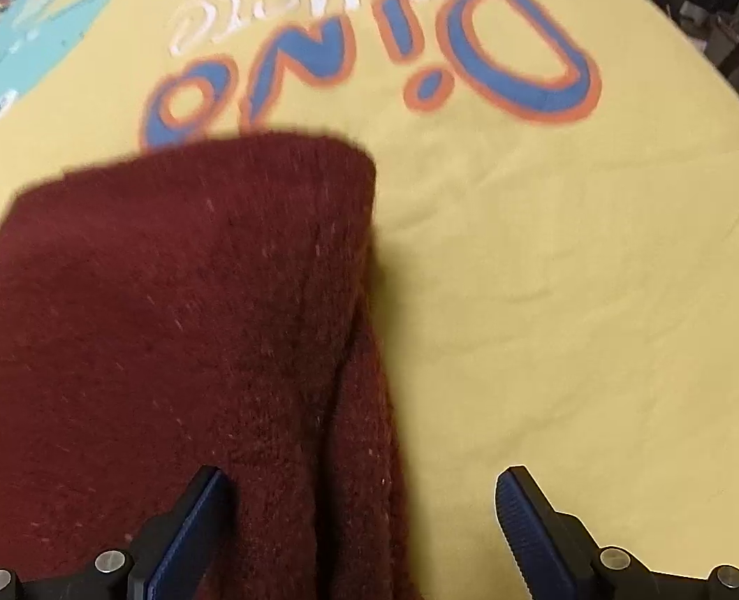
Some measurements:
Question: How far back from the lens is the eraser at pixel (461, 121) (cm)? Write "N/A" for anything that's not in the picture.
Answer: N/A

Question: Tell me the distance between the camera and point (244, 235). (in cm)
Answer: Around 15.4 cm.

Question: is point (212, 292) further away than 6 cm from cam
Answer: Yes

